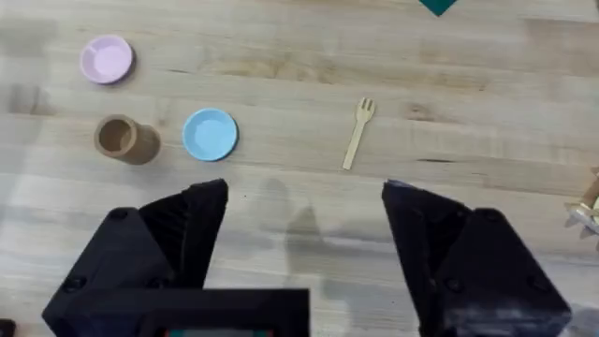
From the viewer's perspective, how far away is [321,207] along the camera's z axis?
481 millimetres

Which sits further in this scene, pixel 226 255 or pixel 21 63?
pixel 21 63

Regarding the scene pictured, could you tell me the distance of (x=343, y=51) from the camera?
0.52 meters

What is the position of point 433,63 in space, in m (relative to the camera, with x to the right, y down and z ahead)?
(0.196, -0.152, 0.517)

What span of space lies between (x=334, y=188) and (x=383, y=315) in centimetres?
18.1

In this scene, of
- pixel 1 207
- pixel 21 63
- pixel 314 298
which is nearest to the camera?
pixel 314 298

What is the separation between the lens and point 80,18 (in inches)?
21.39

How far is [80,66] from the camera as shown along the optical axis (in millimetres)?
528

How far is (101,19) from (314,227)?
0.47 metres

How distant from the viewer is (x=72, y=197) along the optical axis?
0.49 m

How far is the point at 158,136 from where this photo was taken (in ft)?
1.66

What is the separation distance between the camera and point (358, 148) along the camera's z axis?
49.5cm

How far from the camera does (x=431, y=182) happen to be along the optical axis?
484 mm

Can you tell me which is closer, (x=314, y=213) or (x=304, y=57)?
(x=314, y=213)

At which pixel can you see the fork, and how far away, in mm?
[358, 132], 494 mm

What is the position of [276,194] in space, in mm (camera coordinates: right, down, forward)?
(-39, 43, 485)

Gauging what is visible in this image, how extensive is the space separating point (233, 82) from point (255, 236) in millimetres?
231

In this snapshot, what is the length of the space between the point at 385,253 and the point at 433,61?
0.967ft
